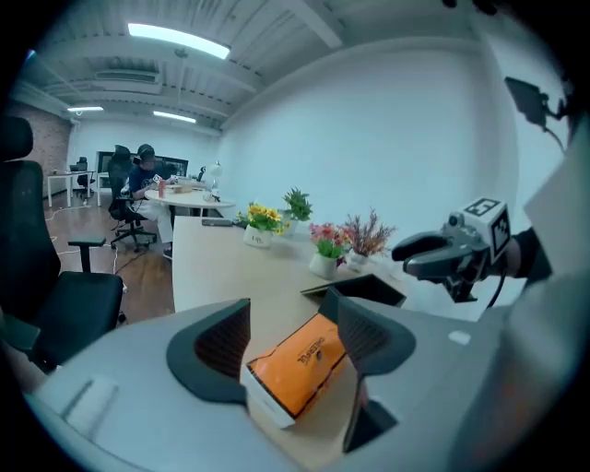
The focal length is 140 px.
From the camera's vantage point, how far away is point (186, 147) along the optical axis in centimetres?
333.0

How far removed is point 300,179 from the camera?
1.357 m

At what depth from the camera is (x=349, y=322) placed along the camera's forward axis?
0.074 m

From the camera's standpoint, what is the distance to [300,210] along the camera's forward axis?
0.857m

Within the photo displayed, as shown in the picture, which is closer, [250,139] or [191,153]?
[250,139]

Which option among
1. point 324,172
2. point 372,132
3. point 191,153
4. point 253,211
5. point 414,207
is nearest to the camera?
point 253,211

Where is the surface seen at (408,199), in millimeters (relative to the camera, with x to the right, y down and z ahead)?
(713, -213, 718)

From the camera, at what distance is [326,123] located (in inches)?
43.31

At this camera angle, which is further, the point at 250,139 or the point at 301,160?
the point at 250,139

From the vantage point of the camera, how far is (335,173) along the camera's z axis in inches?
42.76

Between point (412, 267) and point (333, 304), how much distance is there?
180mm

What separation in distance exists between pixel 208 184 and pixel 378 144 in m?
4.575

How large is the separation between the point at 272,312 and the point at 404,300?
34.4cm

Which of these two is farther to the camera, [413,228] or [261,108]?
[261,108]

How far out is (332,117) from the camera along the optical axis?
105.3 centimetres

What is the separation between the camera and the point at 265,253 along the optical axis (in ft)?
1.861

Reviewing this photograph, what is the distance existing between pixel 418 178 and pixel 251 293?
3.482ft

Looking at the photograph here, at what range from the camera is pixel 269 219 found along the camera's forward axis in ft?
1.814

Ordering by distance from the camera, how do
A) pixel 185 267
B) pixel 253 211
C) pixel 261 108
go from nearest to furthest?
pixel 185 267
pixel 253 211
pixel 261 108

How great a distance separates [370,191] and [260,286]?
935mm

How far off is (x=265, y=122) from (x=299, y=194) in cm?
182.0

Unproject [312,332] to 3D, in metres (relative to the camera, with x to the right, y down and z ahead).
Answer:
(0.025, 0.149, 0.183)

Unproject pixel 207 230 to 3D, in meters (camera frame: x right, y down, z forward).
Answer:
(-0.423, -0.016, 0.611)
